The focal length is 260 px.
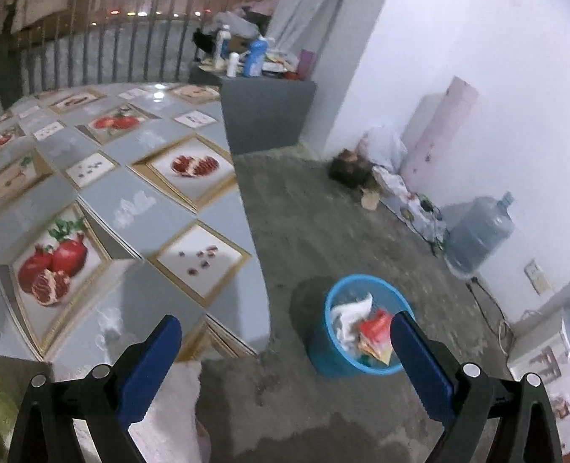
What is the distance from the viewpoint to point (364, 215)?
1182 millimetres

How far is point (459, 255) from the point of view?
42.84 inches

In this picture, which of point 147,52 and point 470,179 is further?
point 147,52

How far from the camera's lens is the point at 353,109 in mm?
1251

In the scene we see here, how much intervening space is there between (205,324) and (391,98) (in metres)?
1.53

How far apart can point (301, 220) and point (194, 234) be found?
0.81 m

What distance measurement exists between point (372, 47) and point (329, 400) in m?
1.45

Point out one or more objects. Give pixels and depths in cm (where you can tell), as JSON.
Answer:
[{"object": "table", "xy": [169, 202], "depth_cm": 25.7}, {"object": "large water jug", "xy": [478, 236]}, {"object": "dark cable", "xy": [474, 279]}, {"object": "red-and-orange wrapper", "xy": [375, 332], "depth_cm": 50.2}, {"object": "blue bin", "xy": [331, 357], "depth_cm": 52.6}]

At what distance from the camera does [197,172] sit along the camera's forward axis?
12.04 inches

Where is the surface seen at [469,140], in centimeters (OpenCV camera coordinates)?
(99.3, -51.0, 108.5)

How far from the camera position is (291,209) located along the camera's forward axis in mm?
1066

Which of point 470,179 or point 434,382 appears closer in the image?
point 434,382

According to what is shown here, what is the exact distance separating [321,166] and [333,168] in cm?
9.0

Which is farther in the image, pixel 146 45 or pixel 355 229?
pixel 146 45

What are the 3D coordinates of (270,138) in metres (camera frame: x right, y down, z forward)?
(-0.073, -0.486, 1.296)

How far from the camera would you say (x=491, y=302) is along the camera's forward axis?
103.9cm

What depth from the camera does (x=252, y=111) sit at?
3.571 feet

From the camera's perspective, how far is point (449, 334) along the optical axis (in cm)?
83.1
